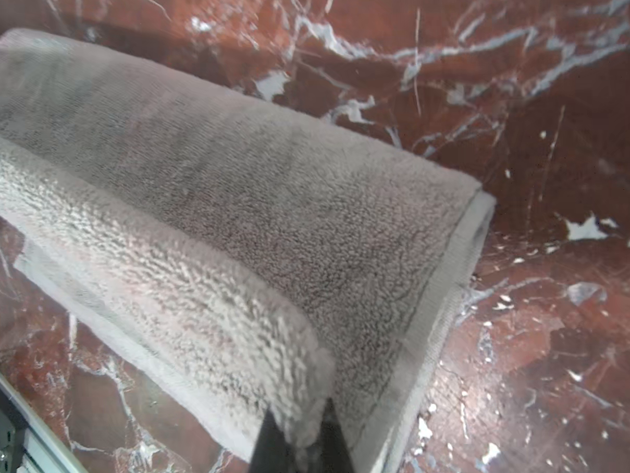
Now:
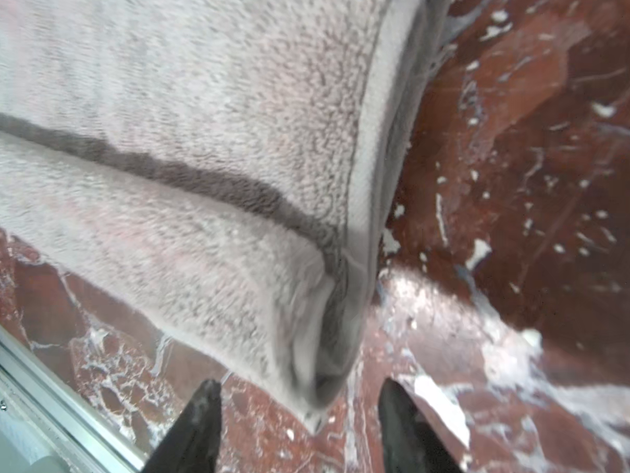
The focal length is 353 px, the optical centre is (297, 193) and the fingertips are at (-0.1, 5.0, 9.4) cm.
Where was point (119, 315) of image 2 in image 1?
[173, 436]
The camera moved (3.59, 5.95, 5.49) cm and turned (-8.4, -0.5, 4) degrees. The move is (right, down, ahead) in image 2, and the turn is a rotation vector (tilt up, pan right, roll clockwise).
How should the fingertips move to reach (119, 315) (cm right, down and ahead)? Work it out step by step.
Match in image 1: (173, 436)
Lens distortion: small
Without the rotation = (173, 436) rotated by (8.4, 0.5, -4) degrees = (201, 373)
Shift in x = 201 − 119 = 82 px
Pixels from centre = 201 − 297 = -96 px
Depth = (focal length × move right − pixels from centre × move ahead) / shift = (353 × 3.59 − (-96) × 5.49) / 82 = (1267.27 − (-527.04)) / 82 = 1794.31 / 82 = 21.9 cm
Right of the camera ≈ -11.0 cm
Down from the camera ≈ 7.1 cm
Offset = (right, down, depth) − fingertips = (-11.0, 7.1, 21.9) − (-0.1, 5.0, 9.4) = (-10.9, 2.1, 12.5) cm
Would closing now pinch that exact spot? no
